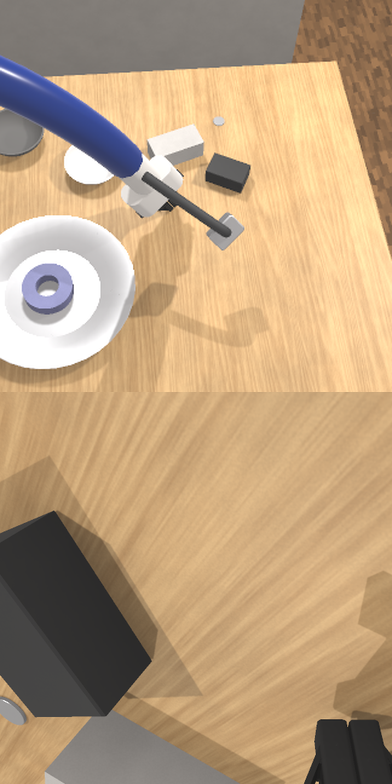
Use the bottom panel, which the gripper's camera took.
does the gripper need to shift right to line up with the block at pixel column 51, row 622
Answer in JSON.
Answer: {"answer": false}
How far ahead of the fingertips, in the direction they point, is the block at pixel column 51, row 622? Measure in cm. Answer in JSON.
Answer: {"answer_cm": 1.8}
Please find the distance between the coin and the gripper's fingertips. Measure in cm. Answer in JSON.
Answer: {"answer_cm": 18.0}
